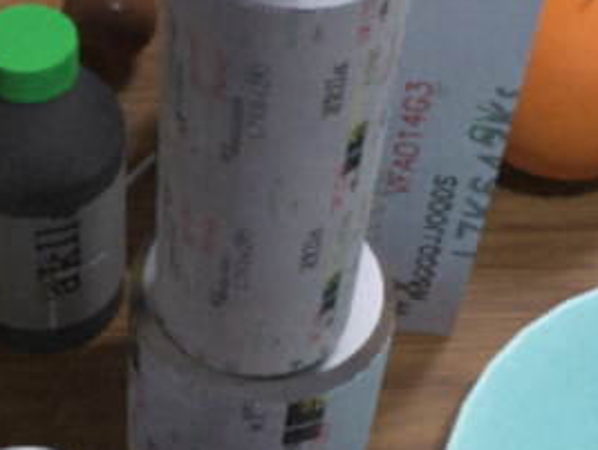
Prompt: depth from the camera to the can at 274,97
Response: Roughly 0.315 m.

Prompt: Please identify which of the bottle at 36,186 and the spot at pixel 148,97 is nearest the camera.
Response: The bottle at 36,186.

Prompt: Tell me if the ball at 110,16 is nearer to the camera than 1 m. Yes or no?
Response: Yes.

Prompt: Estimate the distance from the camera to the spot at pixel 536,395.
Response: Roughly 0.517 m.

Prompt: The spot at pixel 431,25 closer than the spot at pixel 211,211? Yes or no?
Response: No.

